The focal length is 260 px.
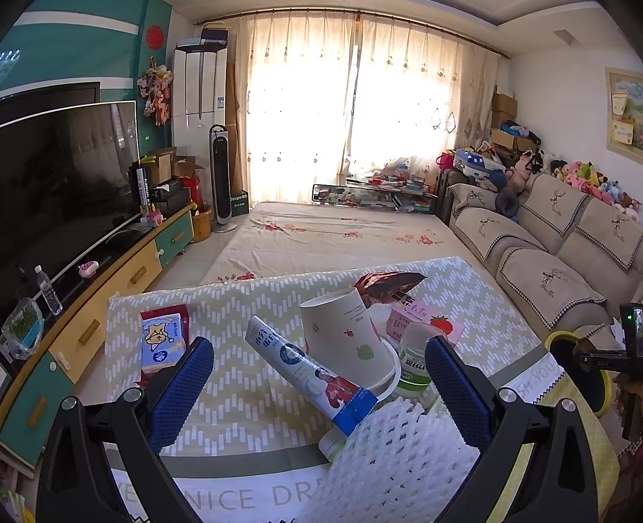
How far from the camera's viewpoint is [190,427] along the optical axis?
0.624 feet

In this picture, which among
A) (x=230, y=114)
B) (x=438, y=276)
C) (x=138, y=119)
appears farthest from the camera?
(x=230, y=114)

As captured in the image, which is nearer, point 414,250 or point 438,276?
point 438,276

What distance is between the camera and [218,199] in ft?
7.06

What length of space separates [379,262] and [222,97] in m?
1.98

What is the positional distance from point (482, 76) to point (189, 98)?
9.825 ft

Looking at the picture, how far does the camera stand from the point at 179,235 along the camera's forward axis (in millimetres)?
1664

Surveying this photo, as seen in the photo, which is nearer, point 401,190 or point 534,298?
point 534,298

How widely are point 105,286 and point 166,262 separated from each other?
606 millimetres

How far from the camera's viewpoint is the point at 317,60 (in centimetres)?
201.6

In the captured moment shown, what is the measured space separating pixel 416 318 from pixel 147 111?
89.15 inches

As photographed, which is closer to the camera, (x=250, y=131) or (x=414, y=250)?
(x=414, y=250)

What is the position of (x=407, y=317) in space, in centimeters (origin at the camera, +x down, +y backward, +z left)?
(6.7, -29.6, -10.4)

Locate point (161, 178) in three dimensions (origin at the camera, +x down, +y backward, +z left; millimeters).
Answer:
(-603, -1522, 1134)

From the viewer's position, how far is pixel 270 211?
220.2cm

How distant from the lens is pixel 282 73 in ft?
6.83

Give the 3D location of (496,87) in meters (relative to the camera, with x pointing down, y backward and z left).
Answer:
(-1.987, -1.915, -1.993)

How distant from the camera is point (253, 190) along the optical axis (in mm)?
2688

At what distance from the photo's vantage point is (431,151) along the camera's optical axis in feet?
8.09

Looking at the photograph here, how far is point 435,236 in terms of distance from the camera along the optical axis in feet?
6.39

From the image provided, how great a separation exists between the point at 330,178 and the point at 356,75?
1.16m

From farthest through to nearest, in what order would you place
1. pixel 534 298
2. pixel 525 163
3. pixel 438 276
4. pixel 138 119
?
pixel 525 163, pixel 138 119, pixel 534 298, pixel 438 276

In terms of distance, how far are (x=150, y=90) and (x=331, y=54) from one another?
171.3 centimetres
